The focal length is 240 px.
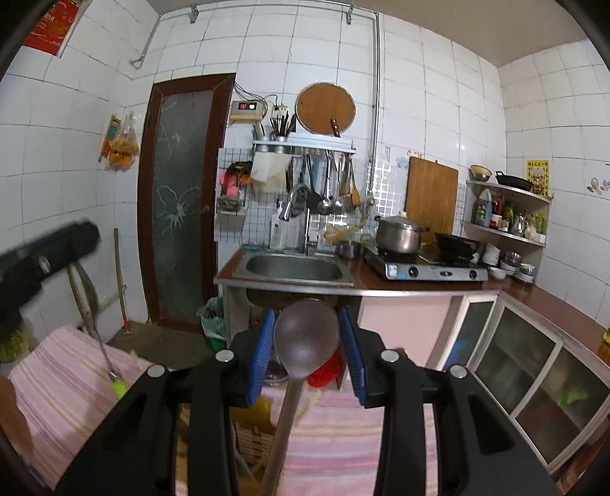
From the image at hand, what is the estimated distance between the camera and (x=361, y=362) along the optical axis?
7.9cm

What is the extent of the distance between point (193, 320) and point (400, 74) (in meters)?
2.40

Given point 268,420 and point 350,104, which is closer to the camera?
point 268,420

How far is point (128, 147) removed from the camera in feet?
3.76

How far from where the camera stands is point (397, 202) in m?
1.44

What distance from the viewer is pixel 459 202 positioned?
146.7 cm

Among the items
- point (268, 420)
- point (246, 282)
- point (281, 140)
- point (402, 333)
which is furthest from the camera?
point (281, 140)

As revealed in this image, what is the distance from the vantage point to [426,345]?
1149 mm

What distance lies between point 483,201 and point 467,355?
107.1cm

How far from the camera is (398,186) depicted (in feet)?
4.64

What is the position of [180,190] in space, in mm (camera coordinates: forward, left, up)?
(1372, 830, 398)

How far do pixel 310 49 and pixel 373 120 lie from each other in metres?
0.67

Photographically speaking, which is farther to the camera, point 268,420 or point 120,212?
point 120,212

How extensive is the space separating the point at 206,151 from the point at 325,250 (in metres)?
0.98

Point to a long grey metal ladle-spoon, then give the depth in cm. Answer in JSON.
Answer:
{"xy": [305, 336], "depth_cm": 11.4}

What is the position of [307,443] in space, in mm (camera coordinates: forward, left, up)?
(280, -3, -303)

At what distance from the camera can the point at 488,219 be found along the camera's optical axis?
1.30 metres

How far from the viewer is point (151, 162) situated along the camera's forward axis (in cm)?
129.4
